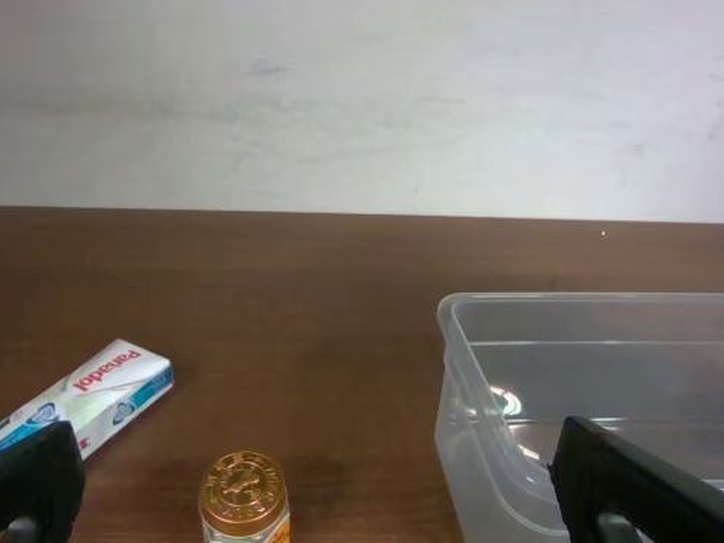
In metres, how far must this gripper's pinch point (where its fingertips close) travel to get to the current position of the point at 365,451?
0.228

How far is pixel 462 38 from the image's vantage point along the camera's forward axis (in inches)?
22.22

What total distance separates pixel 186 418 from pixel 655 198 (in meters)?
0.657

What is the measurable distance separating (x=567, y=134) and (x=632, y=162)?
0.330 ft

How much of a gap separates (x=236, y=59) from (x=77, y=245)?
27.4 centimetres

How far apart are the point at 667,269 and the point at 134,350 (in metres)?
0.563

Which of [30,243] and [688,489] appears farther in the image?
[30,243]

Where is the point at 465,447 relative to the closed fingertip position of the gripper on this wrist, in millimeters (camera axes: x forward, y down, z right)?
(160, 56, 61)

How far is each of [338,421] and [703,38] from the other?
61.1 cm

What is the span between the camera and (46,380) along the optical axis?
0.333m

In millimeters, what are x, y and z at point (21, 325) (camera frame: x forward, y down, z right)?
(385, 45, -284)

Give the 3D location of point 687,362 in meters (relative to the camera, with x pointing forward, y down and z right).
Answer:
(0.329, 0.059, 0.208)

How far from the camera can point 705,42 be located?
59.4cm

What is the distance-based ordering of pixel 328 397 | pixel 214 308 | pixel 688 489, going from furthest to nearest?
pixel 214 308, pixel 328 397, pixel 688 489

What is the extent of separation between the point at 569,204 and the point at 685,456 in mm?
414

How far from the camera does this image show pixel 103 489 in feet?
0.871

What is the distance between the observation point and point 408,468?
300 millimetres

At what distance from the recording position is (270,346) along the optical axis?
15.50 inches

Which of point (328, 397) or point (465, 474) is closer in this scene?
point (465, 474)

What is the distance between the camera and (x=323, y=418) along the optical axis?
0.330m

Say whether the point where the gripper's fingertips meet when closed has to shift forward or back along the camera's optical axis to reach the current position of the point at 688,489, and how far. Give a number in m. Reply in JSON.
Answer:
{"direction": "back", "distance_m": 0.026}

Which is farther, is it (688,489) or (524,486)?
(524,486)

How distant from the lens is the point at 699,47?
0.596 metres

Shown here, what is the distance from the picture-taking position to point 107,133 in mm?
570

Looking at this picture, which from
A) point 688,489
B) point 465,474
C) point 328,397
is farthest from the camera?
point 328,397

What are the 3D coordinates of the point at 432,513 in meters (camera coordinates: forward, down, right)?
(0.275, 0.135, 0.039)

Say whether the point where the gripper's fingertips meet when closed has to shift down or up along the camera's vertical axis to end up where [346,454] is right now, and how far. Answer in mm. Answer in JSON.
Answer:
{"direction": "down", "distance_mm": 80}
